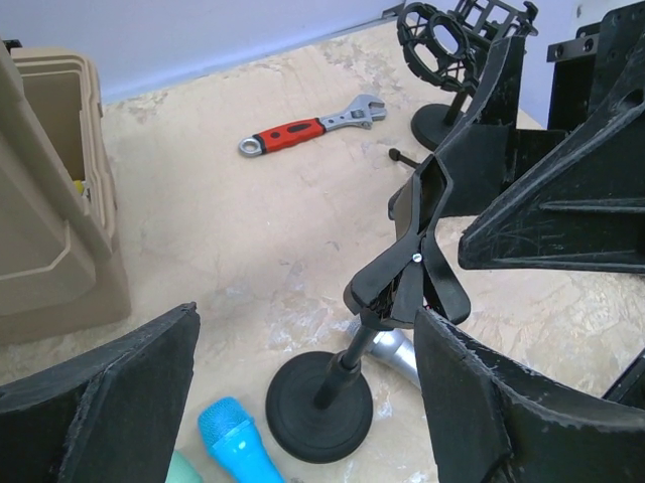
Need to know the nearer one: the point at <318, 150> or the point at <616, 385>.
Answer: point at <616, 385>
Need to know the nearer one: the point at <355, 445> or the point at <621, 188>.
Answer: point at <621, 188>
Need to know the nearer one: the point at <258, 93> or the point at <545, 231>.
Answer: point at <545, 231>
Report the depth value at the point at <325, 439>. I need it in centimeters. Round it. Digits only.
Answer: 42
